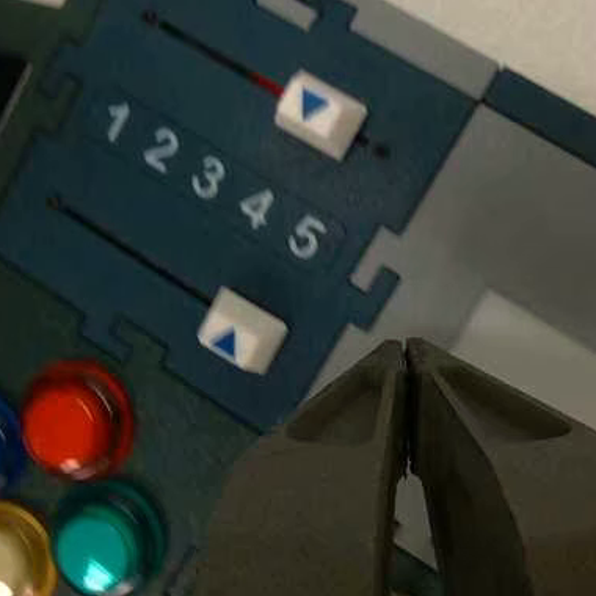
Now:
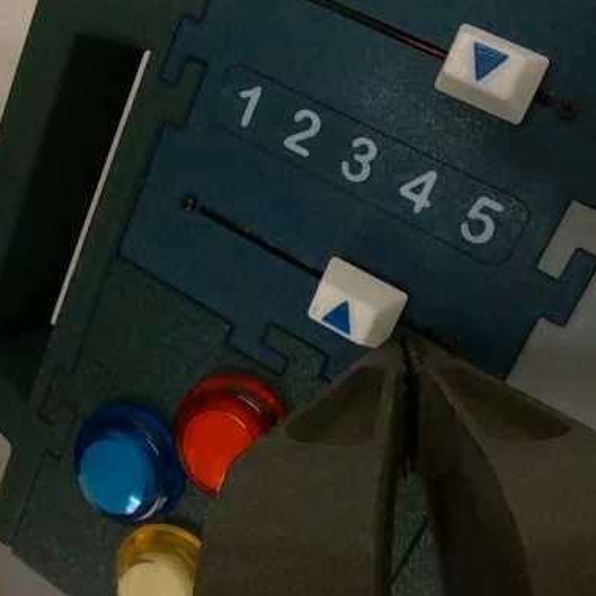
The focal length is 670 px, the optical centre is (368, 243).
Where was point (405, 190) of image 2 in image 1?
[245, 207]
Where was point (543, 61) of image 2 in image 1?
[360, 110]
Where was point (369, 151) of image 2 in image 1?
[218, 171]
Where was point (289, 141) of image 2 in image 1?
[149, 156]
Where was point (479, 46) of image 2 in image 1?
[307, 92]
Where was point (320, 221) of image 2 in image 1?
[170, 228]
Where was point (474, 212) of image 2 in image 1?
[301, 230]
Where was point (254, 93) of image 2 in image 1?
[123, 111]
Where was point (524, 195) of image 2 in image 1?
[343, 218]
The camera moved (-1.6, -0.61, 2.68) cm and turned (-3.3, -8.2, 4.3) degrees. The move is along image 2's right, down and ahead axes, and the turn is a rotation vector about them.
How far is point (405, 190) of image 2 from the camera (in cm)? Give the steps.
In image 1: (245, 207)
Lens distortion: small
With the camera's turn undone = (245, 207) rotated by (3.3, 8.2, -4.3) degrees = (338, 175)
Disparity in x = 338 - 405 = -67 px
Pixels from centre = 338 - 368 = -30 px
Depth = (focal length * move right - pixels from centre * move ahead) / disparity = (670 * (-1.6) - (-30) * 2.68) / (-67) = (-1072 - (-80.4)) / (-67) = -991.6 / (-67) = 14.8 cm
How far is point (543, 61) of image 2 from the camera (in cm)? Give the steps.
In image 1: (360, 110)
Lens distortion: small
With the camera's turn undone = (360, 110) rotated by (3.3, 8.2, -4.3) degrees = (445, 66)
Disparity in x = 445 - 543 = -98 px
Pixels from centre = 445 - 368 = 77 px
Depth = (focal length * move right - pixels from centre * move ahead) / disparity = (670 * (-1.6) - 77 * 2.68) / (-98) = (-1072 - 206.36) / (-98) = -1278.36 / (-98) = 13.0 cm
